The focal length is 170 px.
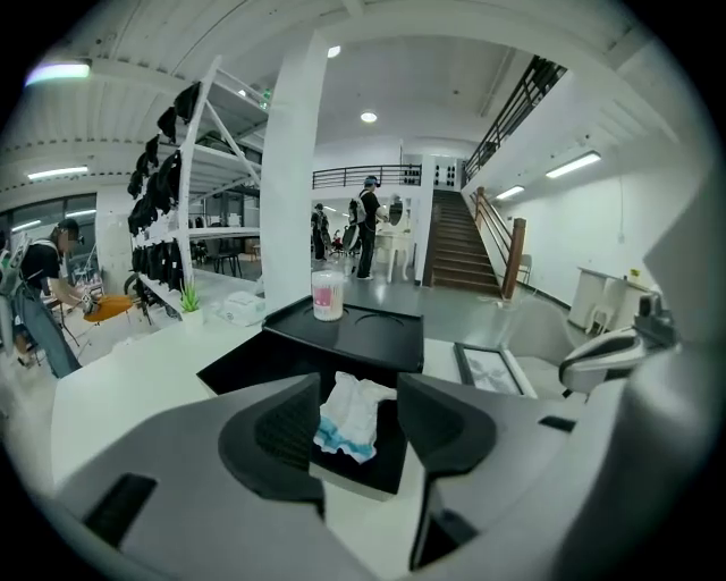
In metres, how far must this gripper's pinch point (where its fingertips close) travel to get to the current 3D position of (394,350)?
0.113

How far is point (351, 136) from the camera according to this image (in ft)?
15.275

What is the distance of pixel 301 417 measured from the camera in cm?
7.1

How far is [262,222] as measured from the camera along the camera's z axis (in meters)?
0.899

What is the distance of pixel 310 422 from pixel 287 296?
1.049 meters

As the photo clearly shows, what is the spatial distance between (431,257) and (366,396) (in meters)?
2.698

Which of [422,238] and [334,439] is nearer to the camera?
[334,439]

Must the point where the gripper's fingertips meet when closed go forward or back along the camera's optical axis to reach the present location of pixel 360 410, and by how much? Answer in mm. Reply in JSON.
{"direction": "forward", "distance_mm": 47}

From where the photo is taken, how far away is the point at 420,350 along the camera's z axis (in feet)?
0.676

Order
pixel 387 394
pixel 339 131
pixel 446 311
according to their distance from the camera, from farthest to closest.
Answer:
1. pixel 339 131
2. pixel 446 311
3. pixel 387 394

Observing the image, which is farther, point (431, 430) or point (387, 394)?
point (387, 394)

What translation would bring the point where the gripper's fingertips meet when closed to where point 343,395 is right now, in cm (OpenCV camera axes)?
(-3.0, 6.8, 6.7)

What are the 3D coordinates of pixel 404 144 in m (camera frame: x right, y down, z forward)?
(1.375, -4.796, 4.562)

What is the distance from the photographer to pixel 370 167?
16.507ft

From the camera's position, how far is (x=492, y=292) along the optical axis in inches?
100.49

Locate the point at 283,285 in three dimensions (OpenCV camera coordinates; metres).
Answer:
(-0.492, -0.029, 1.003)

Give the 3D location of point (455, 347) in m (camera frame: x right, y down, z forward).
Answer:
(0.188, 0.118, 0.314)

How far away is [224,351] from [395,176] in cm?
620.4

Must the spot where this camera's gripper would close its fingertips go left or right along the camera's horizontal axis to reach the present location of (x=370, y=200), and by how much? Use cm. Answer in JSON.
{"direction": "right", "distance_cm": 10.9}

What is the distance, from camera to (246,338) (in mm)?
318

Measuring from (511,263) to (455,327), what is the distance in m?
1.757

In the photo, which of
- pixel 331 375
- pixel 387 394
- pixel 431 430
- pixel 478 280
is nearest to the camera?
pixel 431 430

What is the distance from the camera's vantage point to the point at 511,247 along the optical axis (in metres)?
2.205

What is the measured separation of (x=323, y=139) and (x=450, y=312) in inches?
263.89

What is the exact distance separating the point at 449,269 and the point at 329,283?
311.2 cm

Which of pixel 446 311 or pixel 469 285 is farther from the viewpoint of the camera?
pixel 469 285

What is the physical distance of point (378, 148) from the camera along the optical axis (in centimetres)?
476.4
